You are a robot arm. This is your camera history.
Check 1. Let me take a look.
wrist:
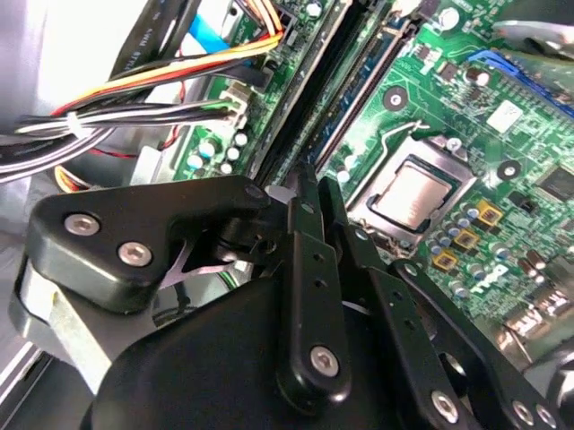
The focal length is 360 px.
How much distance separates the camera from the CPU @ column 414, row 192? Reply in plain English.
Estimated at 18.9 cm.
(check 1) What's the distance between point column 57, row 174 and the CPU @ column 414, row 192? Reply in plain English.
Around 17.7 cm.
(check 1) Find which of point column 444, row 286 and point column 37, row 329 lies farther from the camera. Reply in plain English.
Point column 444, row 286, it's more distant.
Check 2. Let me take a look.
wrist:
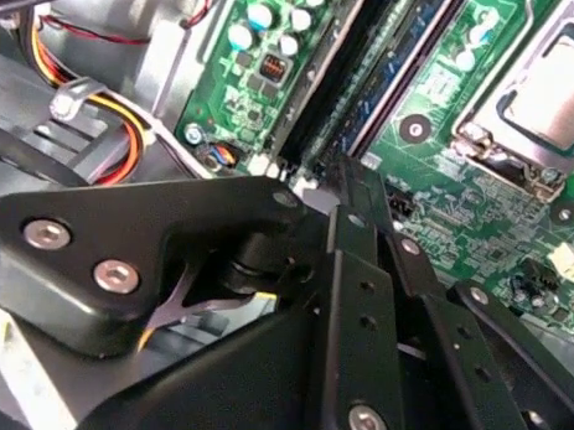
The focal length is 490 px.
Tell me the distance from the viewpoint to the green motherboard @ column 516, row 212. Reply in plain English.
I'd say 20.0 cm.
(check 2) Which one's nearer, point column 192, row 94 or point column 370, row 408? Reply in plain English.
Point column 370, row 408.
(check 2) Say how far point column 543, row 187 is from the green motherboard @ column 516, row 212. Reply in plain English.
It's about 1.6 cm.
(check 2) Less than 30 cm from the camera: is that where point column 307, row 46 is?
yes
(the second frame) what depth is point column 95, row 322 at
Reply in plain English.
The camera is 7.0 cm from point column 95, row 322.
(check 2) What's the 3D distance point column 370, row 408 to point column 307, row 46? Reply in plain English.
roughly 13.0 cm
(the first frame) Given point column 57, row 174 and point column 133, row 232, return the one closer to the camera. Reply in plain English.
That's point column 133, row 232.
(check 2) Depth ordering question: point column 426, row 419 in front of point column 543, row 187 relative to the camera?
yes
